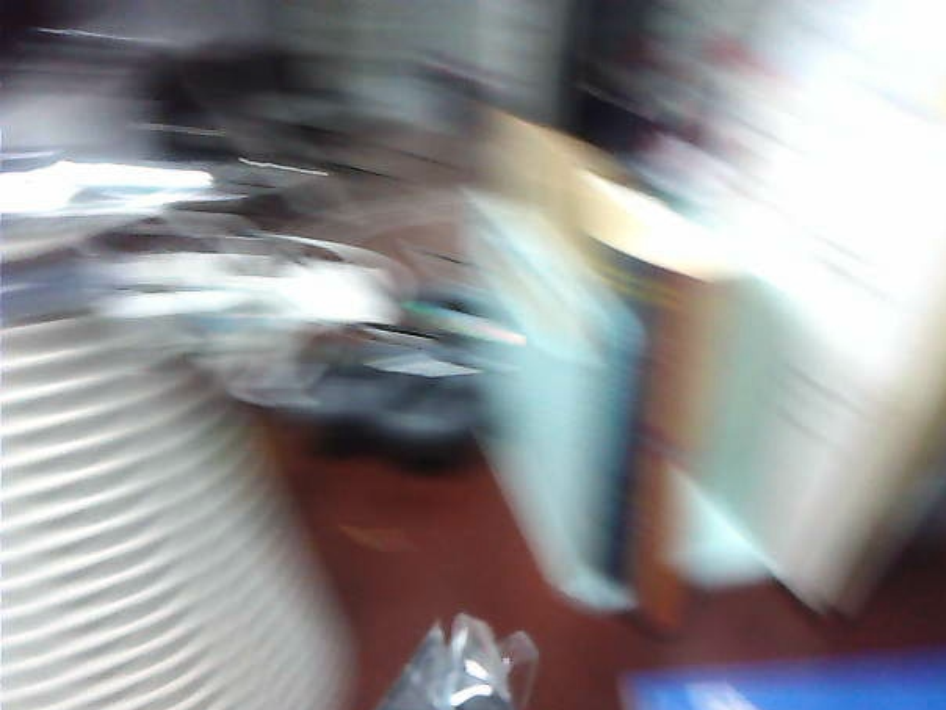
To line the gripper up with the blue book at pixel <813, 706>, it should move 15.0 cm right and 22.3 cm down.
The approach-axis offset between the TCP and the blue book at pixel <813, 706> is 16.0 cm.
